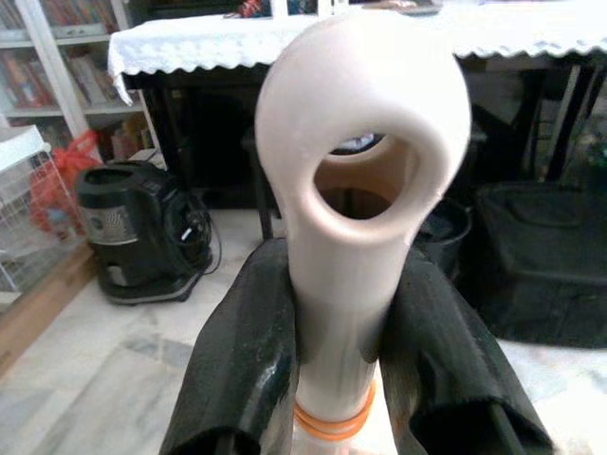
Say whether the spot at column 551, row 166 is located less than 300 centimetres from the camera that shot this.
yep
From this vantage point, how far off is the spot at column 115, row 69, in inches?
42.7
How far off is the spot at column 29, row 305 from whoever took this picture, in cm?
109.2
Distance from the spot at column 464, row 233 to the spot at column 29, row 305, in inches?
47.1
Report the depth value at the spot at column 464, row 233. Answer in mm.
944
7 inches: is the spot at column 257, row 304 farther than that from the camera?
nope
